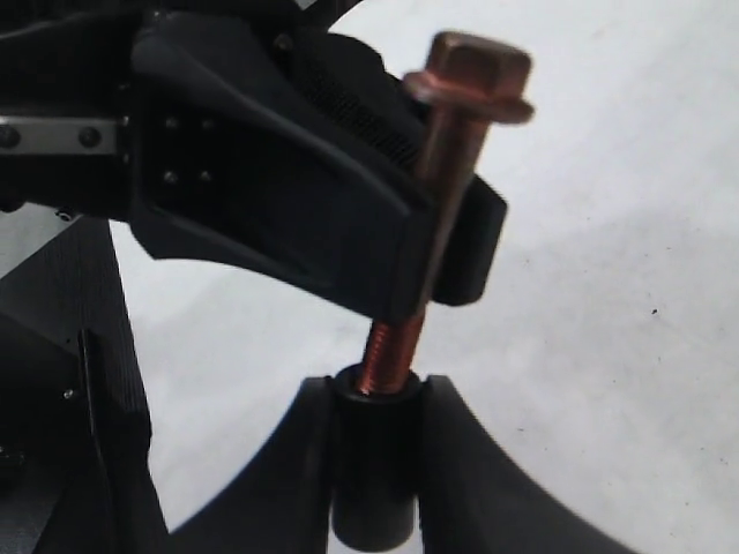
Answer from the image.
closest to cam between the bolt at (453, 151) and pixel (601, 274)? bolt at (453, 151)
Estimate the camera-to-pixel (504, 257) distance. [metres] 0.362
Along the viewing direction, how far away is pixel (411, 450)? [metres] 0.107
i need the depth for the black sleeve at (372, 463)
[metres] 0.105
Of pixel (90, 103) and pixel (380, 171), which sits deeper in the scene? pixel (90, 103)
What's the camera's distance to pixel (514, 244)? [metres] 0.365
